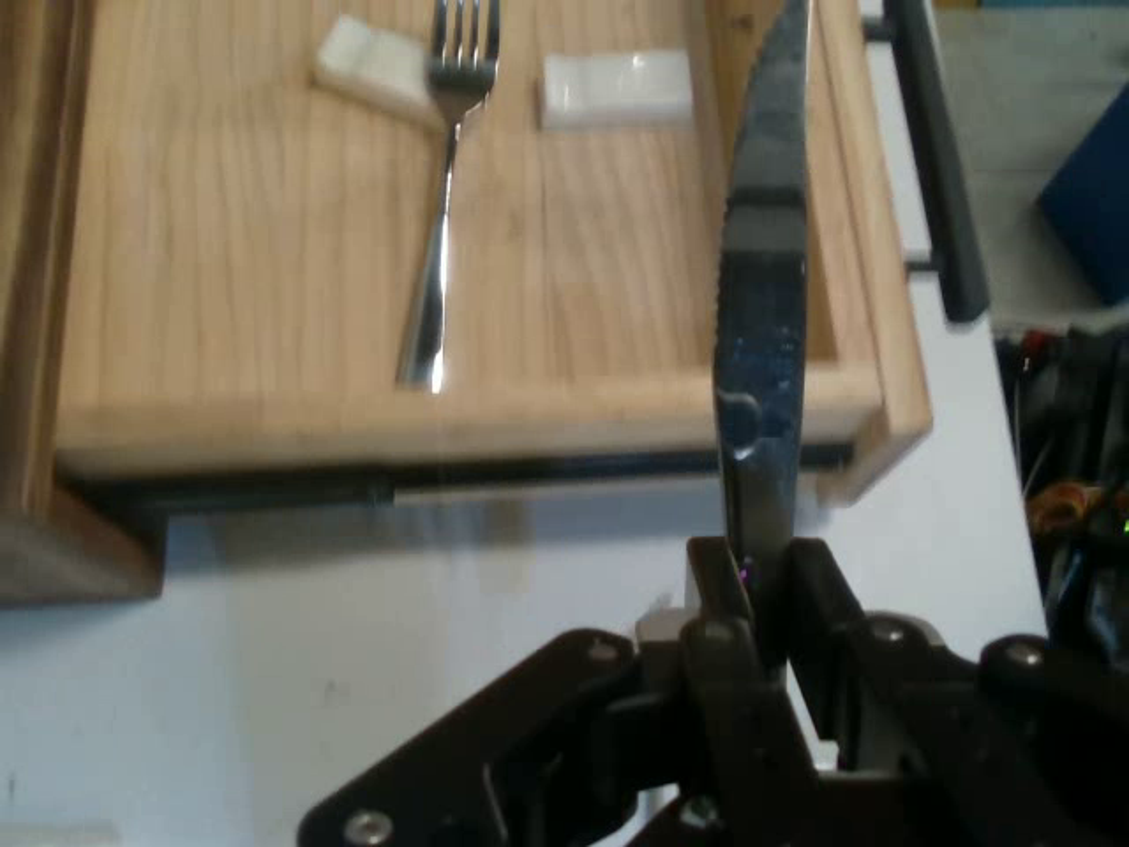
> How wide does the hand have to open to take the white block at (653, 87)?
35 millimetres
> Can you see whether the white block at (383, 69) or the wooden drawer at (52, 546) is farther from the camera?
the white block
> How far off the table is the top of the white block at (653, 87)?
27 millimetres
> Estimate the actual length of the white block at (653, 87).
73 millimetres
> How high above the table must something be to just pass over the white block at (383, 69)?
28 millimetres
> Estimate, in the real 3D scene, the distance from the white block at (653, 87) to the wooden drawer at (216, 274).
230 millimetres
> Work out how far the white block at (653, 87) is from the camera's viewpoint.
530 millimetres
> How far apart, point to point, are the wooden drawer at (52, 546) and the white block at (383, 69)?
274 millimetres
